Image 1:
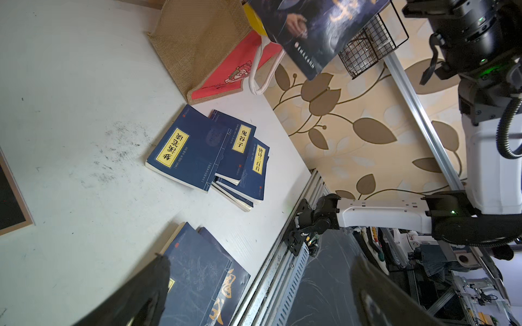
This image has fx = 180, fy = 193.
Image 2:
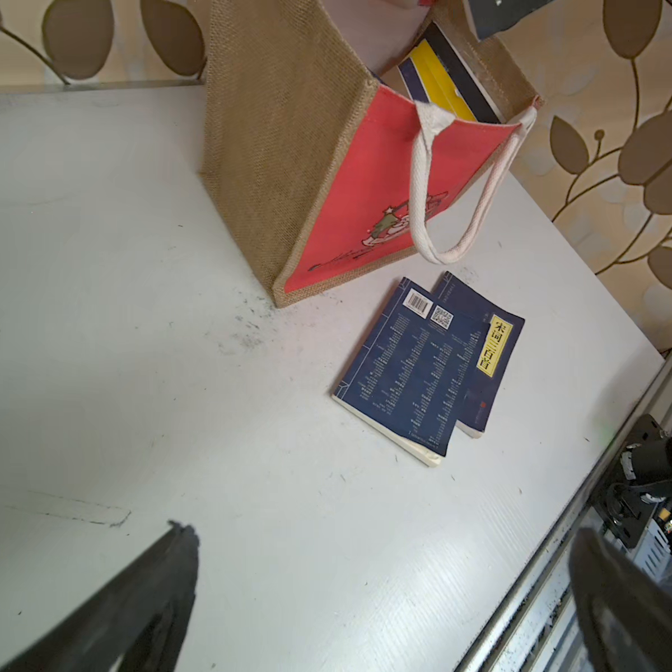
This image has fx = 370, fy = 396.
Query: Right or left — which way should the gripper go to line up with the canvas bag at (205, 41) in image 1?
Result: Left.
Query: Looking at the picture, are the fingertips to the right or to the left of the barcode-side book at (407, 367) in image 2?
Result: Left.
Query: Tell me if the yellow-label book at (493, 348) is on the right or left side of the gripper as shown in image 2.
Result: Right.
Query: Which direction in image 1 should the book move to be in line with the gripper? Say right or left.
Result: Right.
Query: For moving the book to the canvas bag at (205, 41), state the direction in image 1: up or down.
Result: Up.
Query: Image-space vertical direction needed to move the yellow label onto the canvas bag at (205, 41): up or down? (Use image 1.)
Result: Up.
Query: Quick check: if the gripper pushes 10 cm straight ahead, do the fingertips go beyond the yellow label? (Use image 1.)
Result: Nope.
